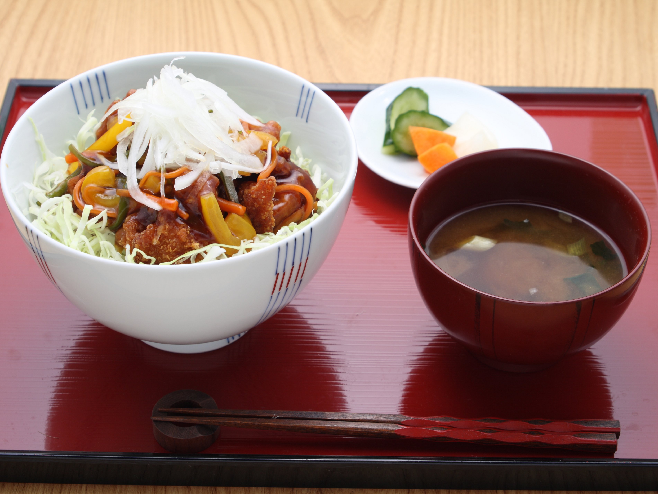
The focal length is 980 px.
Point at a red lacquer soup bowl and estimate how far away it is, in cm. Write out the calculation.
Position in the image: (517, 318)
Edges: (483, 362), (566, 156)
Size in the image = √((566 - 483)² + (362 - 156)²) = 222 px
Real size ≈ 10.2 cm
Distance from the camera = focal length × real size / size in the image = 980 × 10.2 / 222 = 45.0 cm
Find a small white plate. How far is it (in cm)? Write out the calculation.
Position in the image: (448, 110)
Edges: (353, 130), (531, 116)
Size in the image = √((531 - 353)² + (130 - 116)²) = 179 px
Real size ≈ 11.4 cm
Distance from the camera = focal length × real size / size in the image = 980 × 11.4 / 179 = 62.4 cm
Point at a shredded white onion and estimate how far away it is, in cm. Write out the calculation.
Position in the image: (183, 131)
Edges: (105, 116), (259, 139)
Size in the image = √((259 - 105)² + (139 - 116)²) = 156 px
Real size ≈ 7.5 cm
Distance from the camera = focal length × real size / size in the image = 980 × 7.5 / 156 = 47.1 cm
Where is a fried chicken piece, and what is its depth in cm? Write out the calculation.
Position in the image: (158, 237)
Edges: (116, 233), (207, 242)
Size in the image = √((207 - 116)² + (242 - 233)²) = 91 px
Real size ≈ 4.1 cm
Distance from the camera = focal length × real size / size in the image = 980 × 4.1 / 91 = 44.2 cm
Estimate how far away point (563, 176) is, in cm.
49.0
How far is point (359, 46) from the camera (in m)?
0.76
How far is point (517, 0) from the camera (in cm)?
82.9
